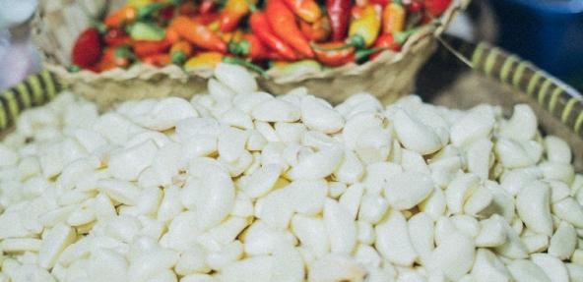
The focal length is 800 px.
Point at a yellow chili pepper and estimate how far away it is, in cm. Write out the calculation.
Position in the image: (364, 28)
Edge pixels: (355, 46), (373, 5)
Apparent size = √((373 - 355)² + (46 - 5)²) = 45 px
Real size ≈ 2.9 cm
Depth = focal length × real size / apparent size = 800 × 2.9 / 45 = 51.6 cm
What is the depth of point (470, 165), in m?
0.409
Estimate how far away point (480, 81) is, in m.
0.518
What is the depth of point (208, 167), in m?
0.383
